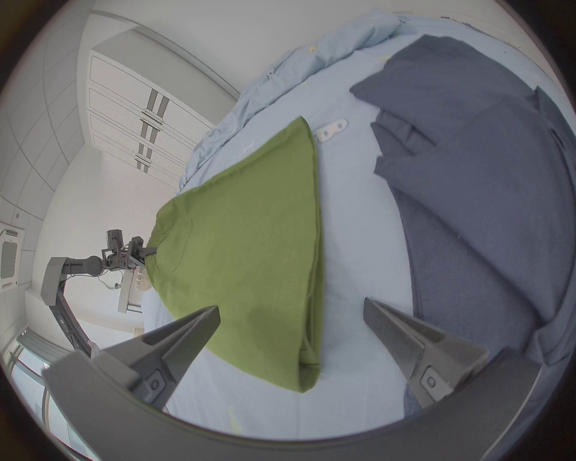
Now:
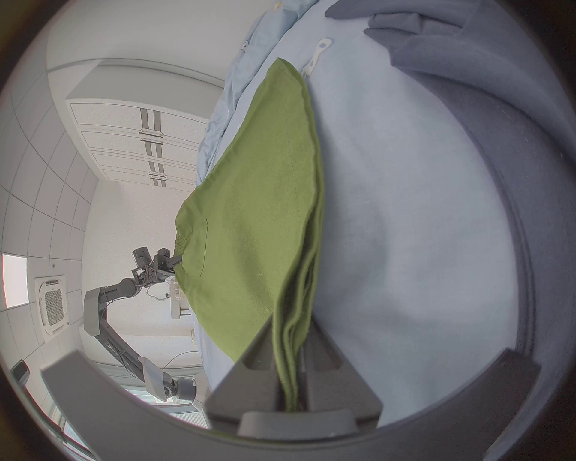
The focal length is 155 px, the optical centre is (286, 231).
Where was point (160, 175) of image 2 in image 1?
[146, 159]
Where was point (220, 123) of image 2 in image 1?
[225, 134]
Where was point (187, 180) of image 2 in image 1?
[170, 173]
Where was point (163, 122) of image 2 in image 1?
[168, 111]
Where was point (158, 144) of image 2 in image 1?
[155, 129]
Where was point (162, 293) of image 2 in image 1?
[113, 281]
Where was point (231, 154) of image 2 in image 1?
[238, 174]
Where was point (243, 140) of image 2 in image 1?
[252, 168]
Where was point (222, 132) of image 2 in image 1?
[224, 143]
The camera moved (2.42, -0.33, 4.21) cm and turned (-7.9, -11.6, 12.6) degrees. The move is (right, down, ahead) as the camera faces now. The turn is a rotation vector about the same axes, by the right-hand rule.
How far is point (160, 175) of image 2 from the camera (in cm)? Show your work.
Match in image 1: (146, 159)
Lens distortion: too large to triangulate
Estimated depth ~ 164.6 cm
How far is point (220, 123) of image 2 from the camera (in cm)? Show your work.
Match in image 1: (225, 134)
Lens distortion: too large to triangulate
Estimated depth ~ 50.6 cm
